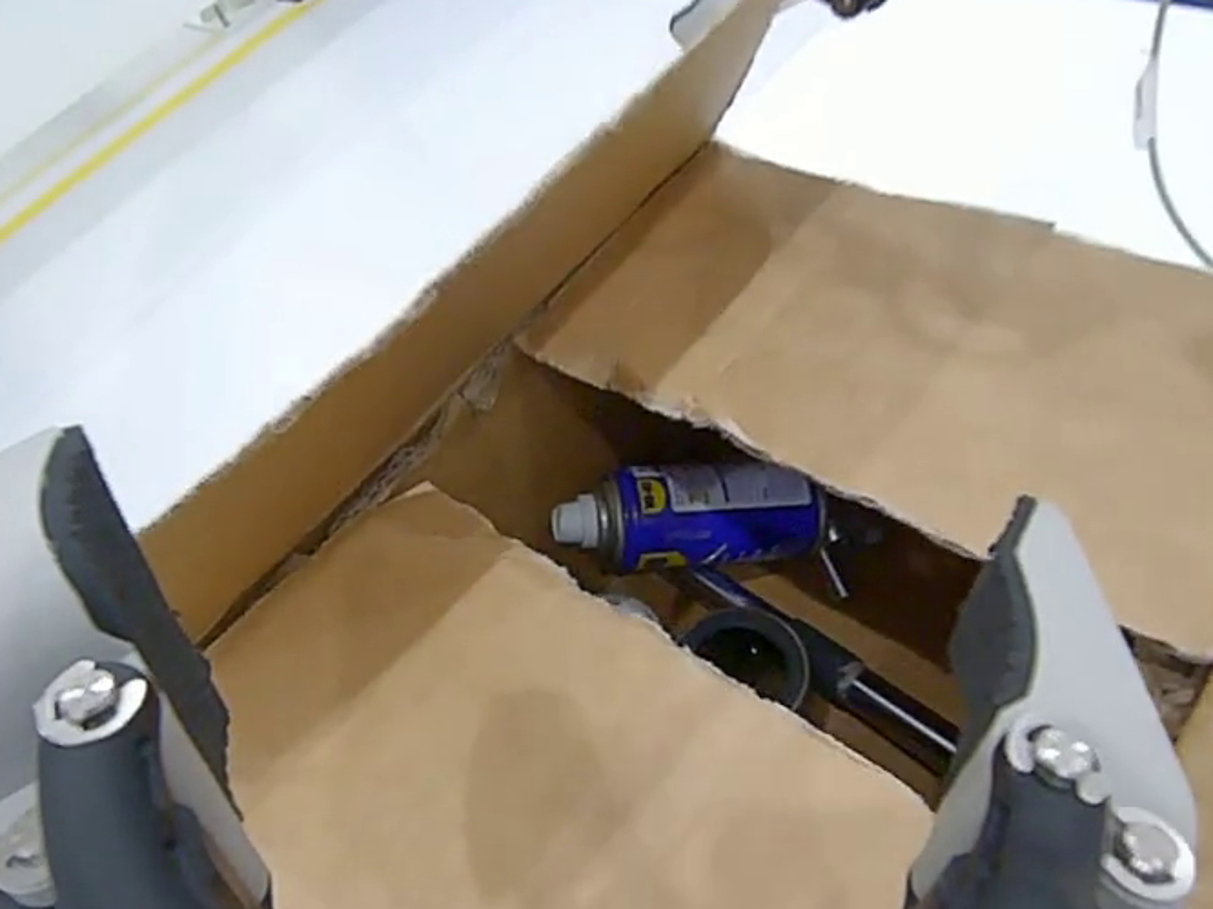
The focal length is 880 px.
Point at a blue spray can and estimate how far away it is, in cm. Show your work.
Pixel: (705, 514)
Endpoints: (550, 526), (827, 513)
Size in the image = sqrt((827 - 550)**2 + (526 - 513)**2) = 277 px
Actual size ~ 11.6 cm
Distance = focal length * actual size / size in the image = 880 * 11.6 / 277 = 36.9 cm
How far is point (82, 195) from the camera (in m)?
2.484
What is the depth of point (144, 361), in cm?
188.1
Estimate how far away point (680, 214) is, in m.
0.341
